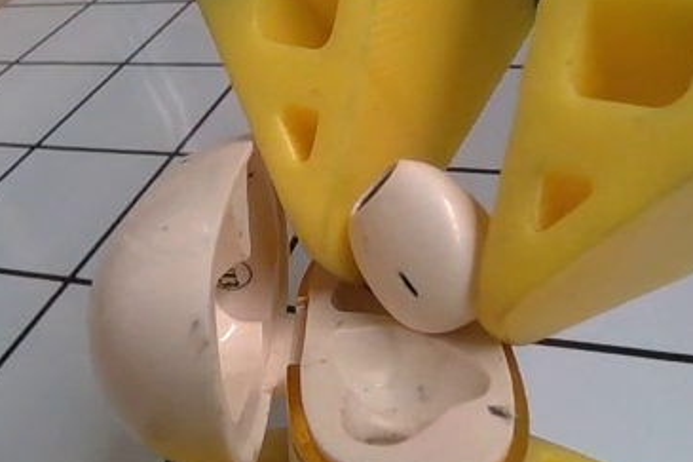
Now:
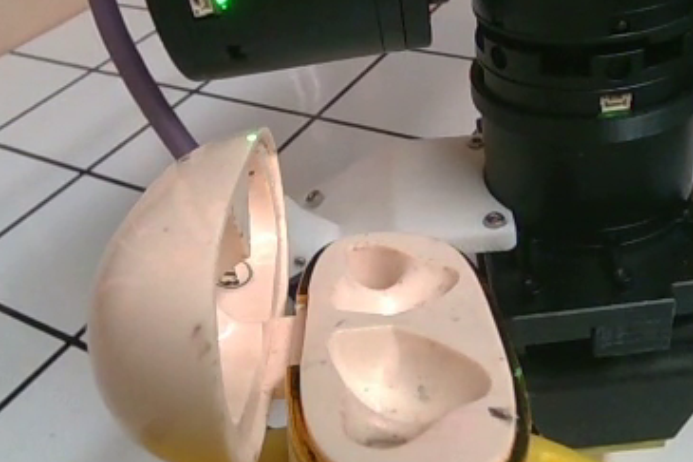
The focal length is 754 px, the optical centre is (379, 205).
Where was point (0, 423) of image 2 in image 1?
out of view
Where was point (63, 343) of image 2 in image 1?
out of view
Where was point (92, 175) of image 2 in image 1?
out of view
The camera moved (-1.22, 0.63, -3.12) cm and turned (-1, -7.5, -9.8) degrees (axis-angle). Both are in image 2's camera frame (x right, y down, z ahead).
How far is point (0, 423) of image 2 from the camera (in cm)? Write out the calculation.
Match in image 1: out of view, so can't triangulate
Estimated depth ≈ 30.1 cm
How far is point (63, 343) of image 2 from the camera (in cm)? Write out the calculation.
Match in image 1: out of view, so can't triangulate
Estimated depth ≈ 33.4 cm
